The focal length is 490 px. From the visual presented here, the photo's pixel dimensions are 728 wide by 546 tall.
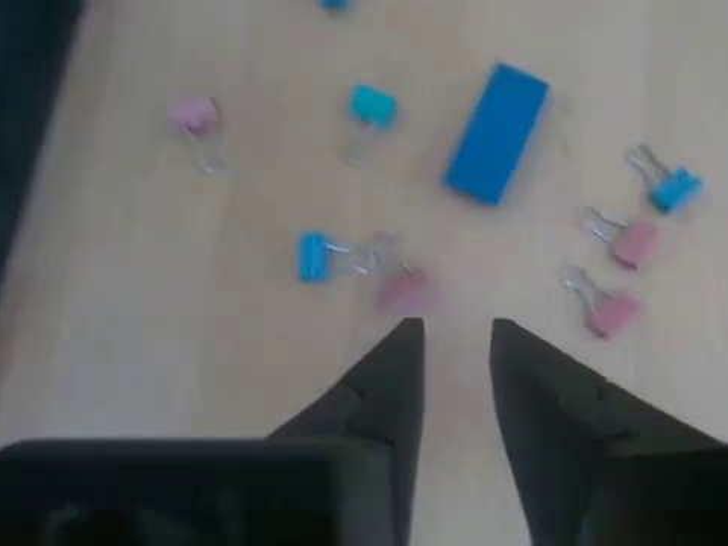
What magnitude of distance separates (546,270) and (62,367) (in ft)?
0.539

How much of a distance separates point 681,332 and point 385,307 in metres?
0.100

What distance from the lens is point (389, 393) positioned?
0.072 metres

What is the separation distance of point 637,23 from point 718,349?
0.119 meters

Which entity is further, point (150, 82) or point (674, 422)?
point (150, 82)

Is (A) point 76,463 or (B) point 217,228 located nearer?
(A) point 76,463

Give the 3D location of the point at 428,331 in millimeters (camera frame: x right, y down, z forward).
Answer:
(22, 20, 165)

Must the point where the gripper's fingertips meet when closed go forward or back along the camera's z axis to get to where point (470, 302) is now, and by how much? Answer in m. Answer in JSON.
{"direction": "forward", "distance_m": 0.057}

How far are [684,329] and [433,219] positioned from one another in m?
0.093

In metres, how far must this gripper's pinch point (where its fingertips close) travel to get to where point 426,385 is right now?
0.057

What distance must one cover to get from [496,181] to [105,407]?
0.148m

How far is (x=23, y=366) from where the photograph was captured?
0.171 metres

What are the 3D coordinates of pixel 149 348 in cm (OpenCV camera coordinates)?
(-7.1, 2.5, 17.0)

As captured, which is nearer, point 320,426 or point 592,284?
point 320,426

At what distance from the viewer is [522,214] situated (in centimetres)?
16.4

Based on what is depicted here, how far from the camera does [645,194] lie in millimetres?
160

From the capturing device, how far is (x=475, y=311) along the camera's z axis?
16.4 cm

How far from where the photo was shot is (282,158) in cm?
17.7

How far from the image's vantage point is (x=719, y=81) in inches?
6.41

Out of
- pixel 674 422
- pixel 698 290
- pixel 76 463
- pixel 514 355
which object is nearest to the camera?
pixel 76 463

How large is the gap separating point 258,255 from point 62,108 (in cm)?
8.5

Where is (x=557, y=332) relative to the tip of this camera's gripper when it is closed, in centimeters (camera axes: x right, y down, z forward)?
(4.4, 0.2, 5.1)

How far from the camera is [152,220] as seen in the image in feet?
0.583

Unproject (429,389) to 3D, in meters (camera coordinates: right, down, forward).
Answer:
(0.022, 0.038, 0.162)

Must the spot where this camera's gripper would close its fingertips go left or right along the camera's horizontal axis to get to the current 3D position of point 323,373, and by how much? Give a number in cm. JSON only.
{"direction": "left", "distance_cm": 3.3}

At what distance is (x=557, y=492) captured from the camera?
0.069 meters

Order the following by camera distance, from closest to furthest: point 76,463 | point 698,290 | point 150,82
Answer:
point 76,463 < point 698,290 < point 150,82
